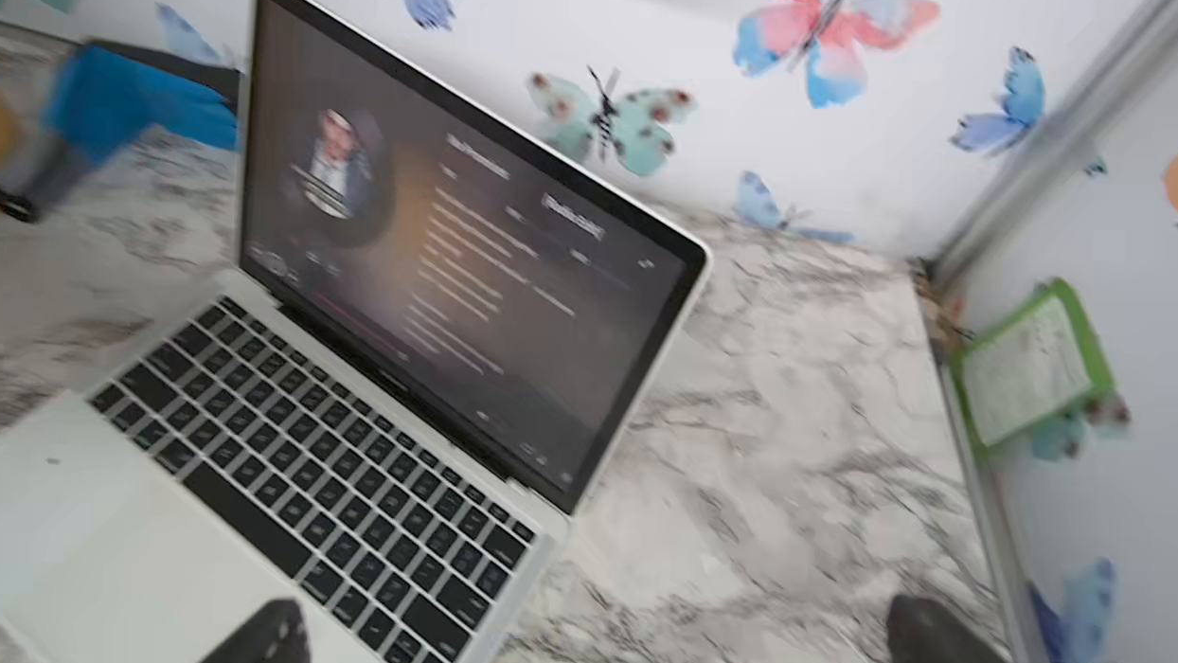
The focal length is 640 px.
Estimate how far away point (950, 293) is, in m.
0.650
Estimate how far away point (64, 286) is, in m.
0.443
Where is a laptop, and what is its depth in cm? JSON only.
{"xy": [342, 442], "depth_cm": 41.3}
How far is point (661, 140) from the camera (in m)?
0.587
